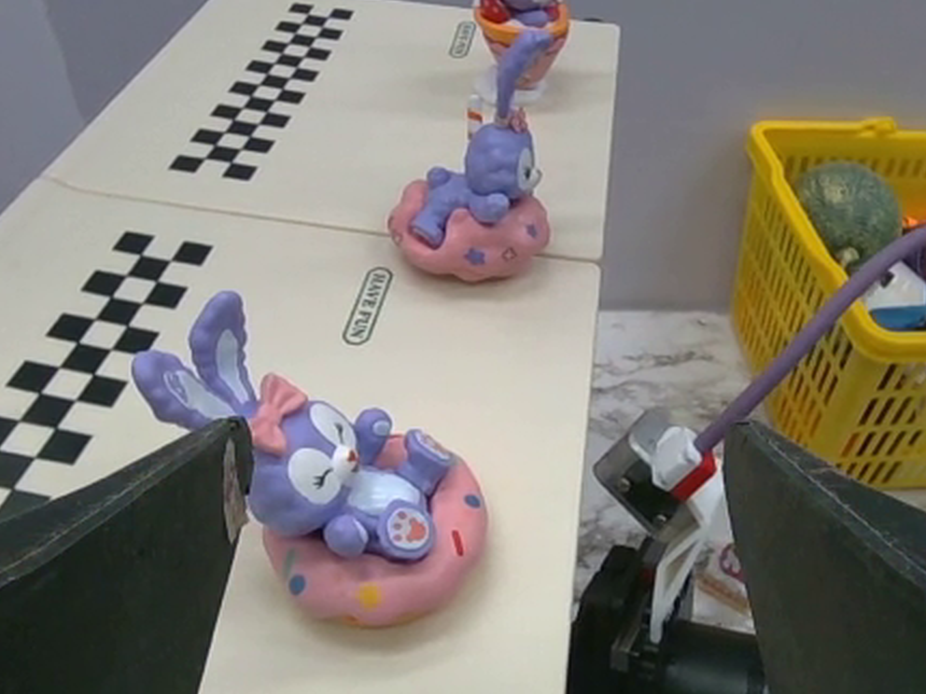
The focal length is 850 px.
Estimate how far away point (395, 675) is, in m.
0.221
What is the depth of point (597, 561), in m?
0.741
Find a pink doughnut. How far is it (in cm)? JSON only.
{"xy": [369, 591], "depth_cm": 22.2}
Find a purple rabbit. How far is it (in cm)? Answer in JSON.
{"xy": [315, 483], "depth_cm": 21.6}
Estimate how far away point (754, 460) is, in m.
0.131
